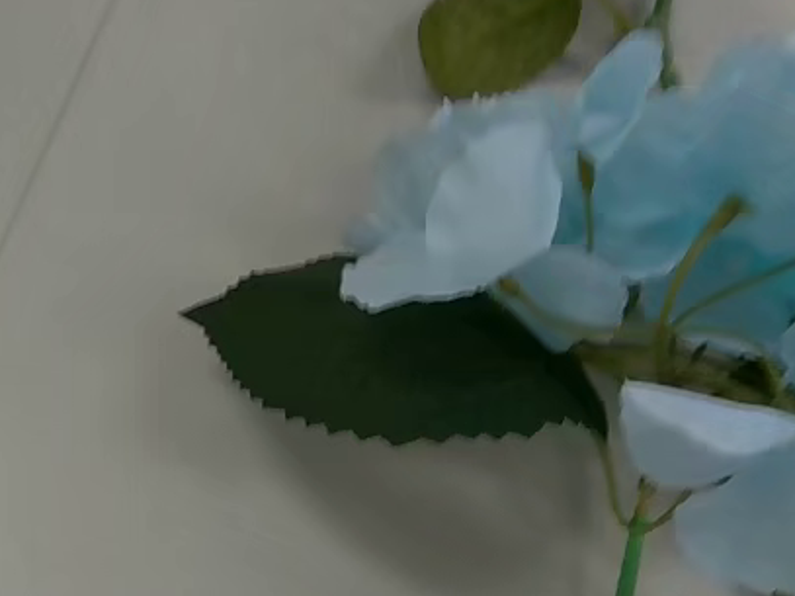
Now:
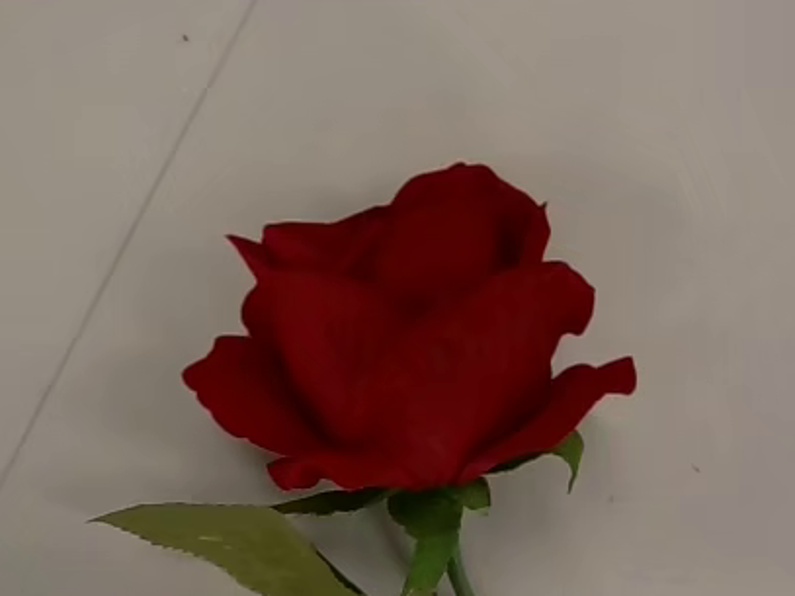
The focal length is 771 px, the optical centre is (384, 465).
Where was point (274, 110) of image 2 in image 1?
out of view
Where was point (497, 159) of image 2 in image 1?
out of view
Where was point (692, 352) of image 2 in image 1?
out of view
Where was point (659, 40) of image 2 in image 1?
out of view
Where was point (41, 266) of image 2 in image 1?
out of view
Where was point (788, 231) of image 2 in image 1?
out of view
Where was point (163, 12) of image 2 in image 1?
out of view
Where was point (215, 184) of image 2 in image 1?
out of view
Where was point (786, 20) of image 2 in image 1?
out of view
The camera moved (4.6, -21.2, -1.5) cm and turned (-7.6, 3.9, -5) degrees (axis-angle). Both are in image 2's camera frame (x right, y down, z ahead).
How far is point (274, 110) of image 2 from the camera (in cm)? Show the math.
Same point in image 1: out of view, so can't triangulate
Depth by eye ≈ 19.0 cm
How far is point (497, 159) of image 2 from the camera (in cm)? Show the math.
Same point in image 1: out of view, so can't triangulate
Depth by eye ≈ 19.3 cm
